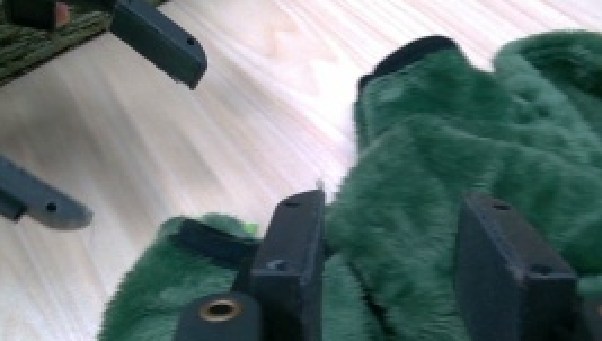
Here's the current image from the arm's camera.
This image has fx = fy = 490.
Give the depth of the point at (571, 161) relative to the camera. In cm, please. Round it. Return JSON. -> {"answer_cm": 14}
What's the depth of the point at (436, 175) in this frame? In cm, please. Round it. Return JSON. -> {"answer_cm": 16}
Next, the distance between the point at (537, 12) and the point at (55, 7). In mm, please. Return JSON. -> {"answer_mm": 229}
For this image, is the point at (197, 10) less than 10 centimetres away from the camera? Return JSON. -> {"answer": false}
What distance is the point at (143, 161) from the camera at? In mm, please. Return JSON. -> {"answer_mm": 250}
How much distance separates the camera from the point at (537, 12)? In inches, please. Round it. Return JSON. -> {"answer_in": 10}
